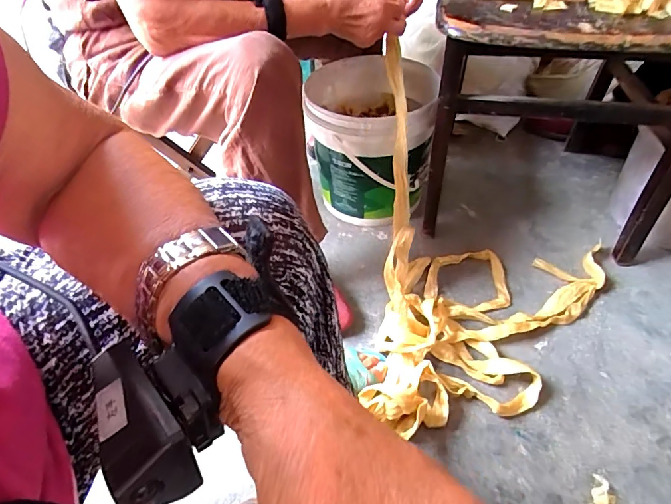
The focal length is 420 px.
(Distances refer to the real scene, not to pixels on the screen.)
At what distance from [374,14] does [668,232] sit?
0.664 m

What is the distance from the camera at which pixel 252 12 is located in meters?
0.513

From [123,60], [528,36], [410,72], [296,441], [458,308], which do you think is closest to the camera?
[296,441]

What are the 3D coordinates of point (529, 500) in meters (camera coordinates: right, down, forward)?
(0.248, 0.318, 0.544)

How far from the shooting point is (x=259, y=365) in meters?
0.154

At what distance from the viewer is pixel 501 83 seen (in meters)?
1.143

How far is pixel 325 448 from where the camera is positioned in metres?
0.133

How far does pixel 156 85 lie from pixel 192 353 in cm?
48.8

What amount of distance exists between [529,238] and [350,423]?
32.47 inches

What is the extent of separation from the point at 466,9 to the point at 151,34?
16.56 inches

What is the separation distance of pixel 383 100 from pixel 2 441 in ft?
2.697

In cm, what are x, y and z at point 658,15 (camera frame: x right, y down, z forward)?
(41.3, -30.2, 54.3)

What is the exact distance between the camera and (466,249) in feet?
2.807

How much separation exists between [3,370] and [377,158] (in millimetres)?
610

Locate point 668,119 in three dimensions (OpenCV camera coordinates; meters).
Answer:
(0.493, -0.196, 0.628)

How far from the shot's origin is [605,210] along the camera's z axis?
2.893ft

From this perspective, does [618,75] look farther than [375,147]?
Yes

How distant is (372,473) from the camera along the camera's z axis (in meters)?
0.131

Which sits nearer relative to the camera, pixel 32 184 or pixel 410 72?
pixel 32 184

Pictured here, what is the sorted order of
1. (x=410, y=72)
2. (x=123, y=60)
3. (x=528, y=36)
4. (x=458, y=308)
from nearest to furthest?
(x=528, y=36) → (x=123, y=60) → (x=458, y=308) → (x=410, y=72)

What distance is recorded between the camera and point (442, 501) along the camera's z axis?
5.15 inches

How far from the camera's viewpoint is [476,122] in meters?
1.122

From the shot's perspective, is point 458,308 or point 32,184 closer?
point 32,184
